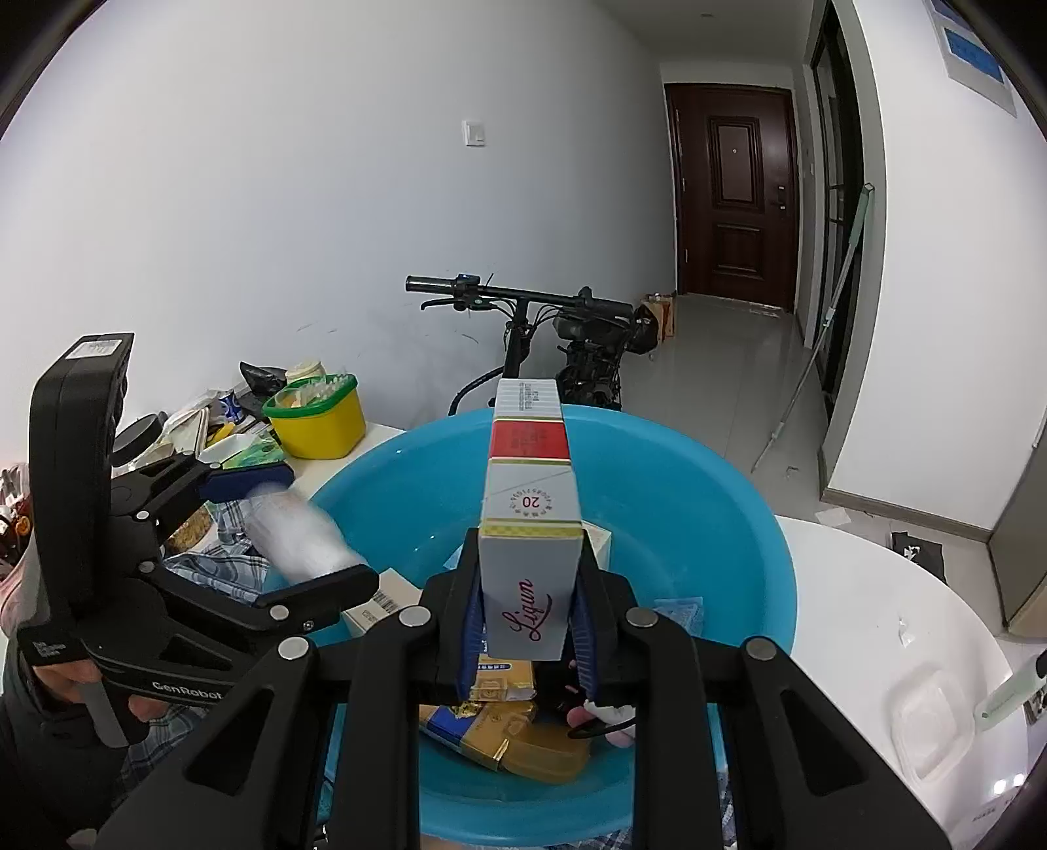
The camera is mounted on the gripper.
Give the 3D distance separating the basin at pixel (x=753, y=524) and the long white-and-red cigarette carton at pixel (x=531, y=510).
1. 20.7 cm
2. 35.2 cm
1
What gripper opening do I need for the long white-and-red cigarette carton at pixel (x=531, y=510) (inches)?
0.9 in
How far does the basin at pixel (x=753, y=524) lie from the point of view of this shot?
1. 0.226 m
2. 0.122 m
1
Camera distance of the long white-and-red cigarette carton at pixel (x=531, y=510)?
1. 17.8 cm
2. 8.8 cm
2
